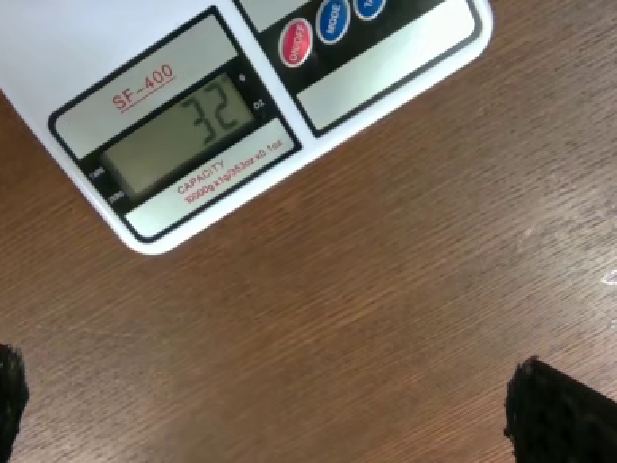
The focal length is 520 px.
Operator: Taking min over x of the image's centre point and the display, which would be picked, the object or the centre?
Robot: the object
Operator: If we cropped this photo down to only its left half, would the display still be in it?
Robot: yes
